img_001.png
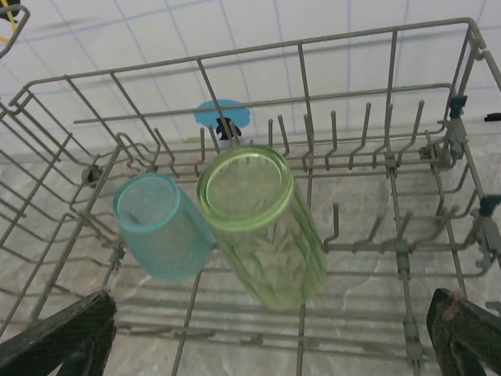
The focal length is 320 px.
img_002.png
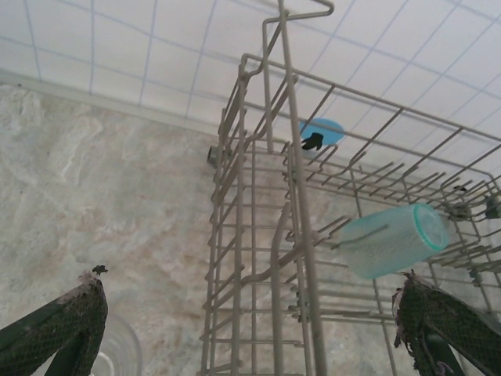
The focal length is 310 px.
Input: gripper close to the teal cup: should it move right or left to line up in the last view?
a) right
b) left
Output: a) right
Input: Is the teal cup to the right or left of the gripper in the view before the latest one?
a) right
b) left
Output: b) left
